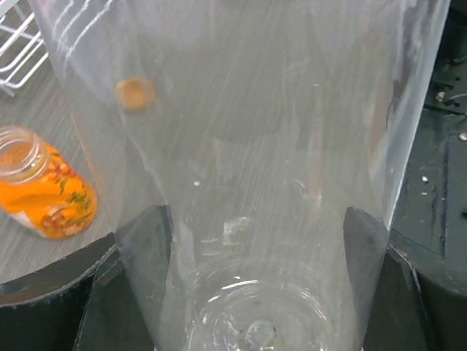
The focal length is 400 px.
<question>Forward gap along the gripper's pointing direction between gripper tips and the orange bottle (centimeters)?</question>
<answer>9.4 cm.</answer>
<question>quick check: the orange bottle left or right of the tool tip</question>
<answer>Left.</answer>
